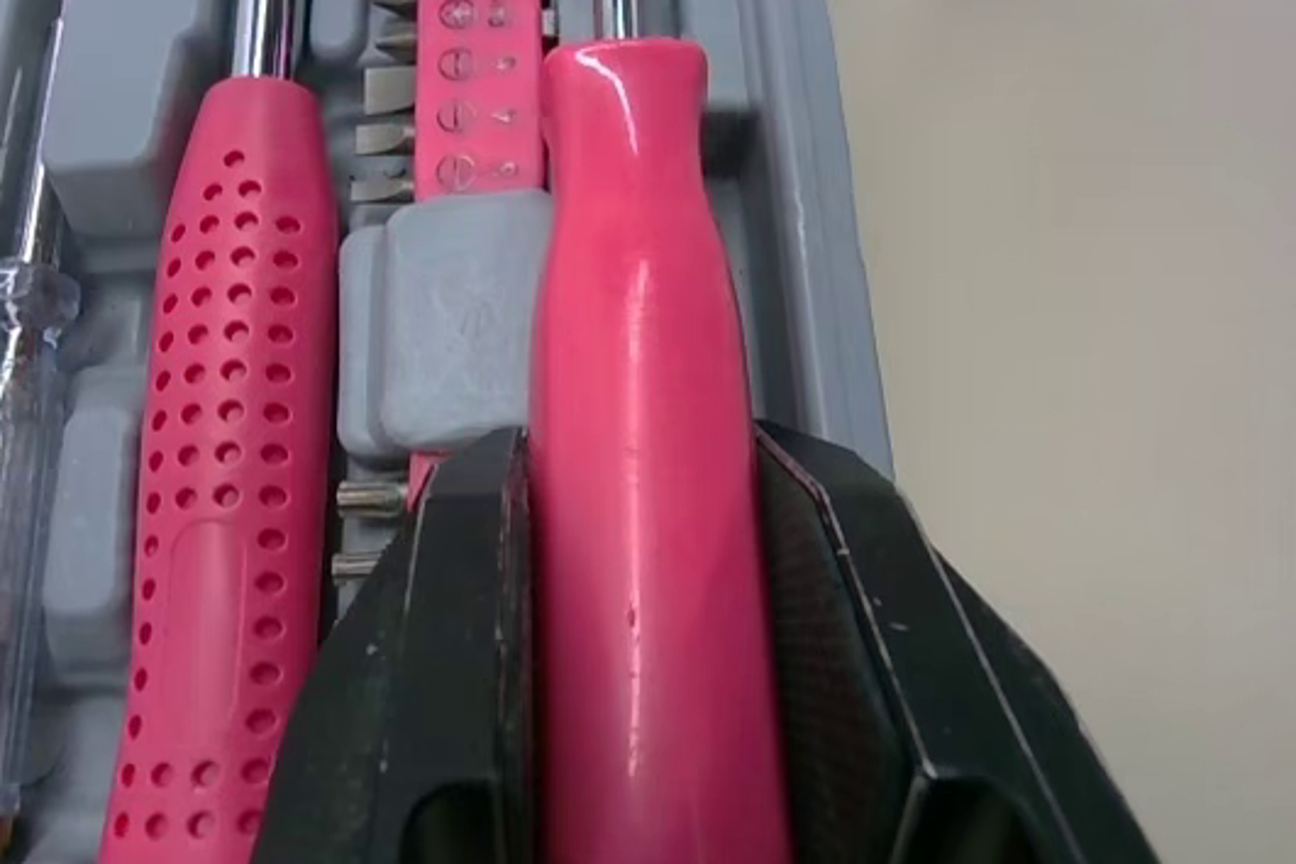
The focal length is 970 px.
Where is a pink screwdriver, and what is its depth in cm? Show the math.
Position in the image: (640, 286)
Endpoints: (533, 388), (746, 384)
Size in the image = √((746 - 533)² + (388 - 384)²) = 213 px
Physical size ≈ 1.9 cm
Distance = focal length × physical size / size in the image = 970 × 1.9 / 213 = 8.7 cm
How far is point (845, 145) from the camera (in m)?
0.119
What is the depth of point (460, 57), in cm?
11.9
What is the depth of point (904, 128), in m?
0.122
